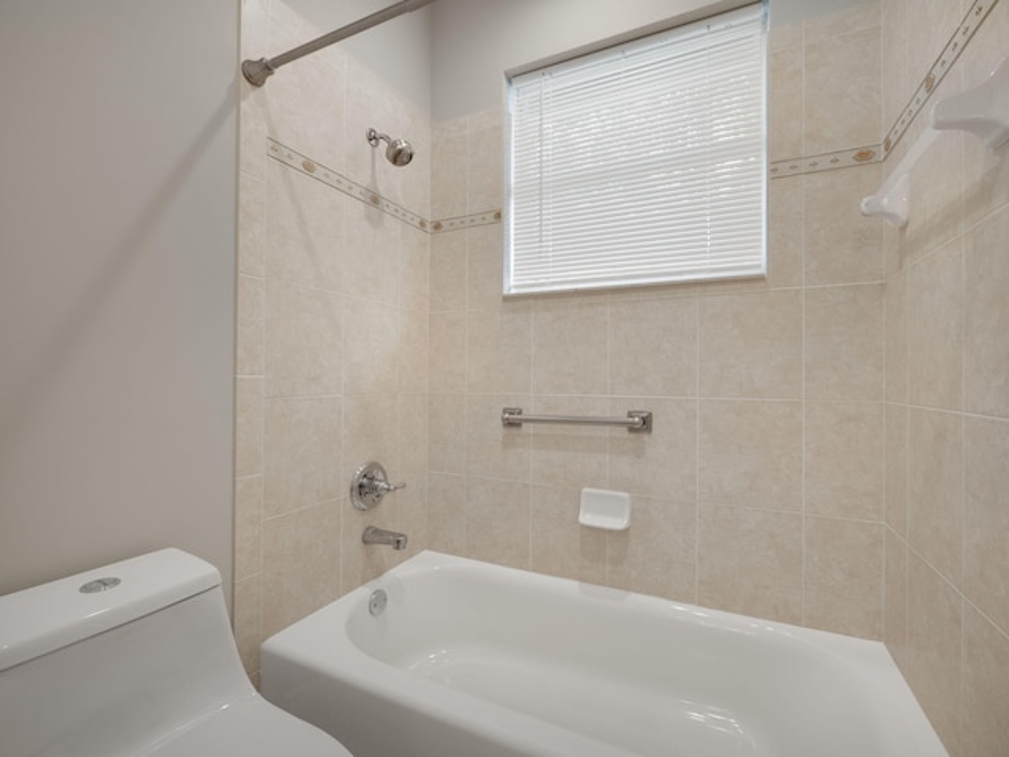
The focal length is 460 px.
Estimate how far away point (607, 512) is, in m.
1.600
